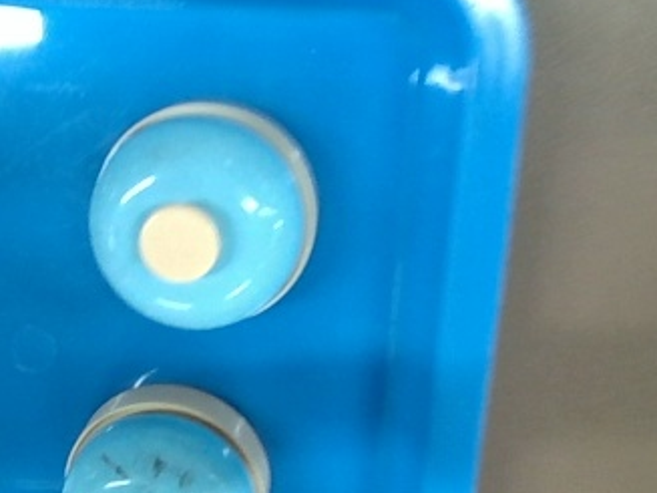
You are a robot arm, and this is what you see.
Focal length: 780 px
**Which has the larger distance to the camera, the surface at (342, 387) or the surface at (346, 1)?**
Farther: the surface at (342, 387)

**is the surface at (455, 35) nearer to camera compared to the surface at (591, 184)
Return a boolean.**
true

**Compare the depth of the surface at (228, 409) and the surface at (286, 234). Which is farther?**
The surface at (228, 409) is further away.

**Length of the straight line joining the surface at (81, 397) and the surface at (346, 1)? I need it in cm.**
Just about 14.8 centimeters.

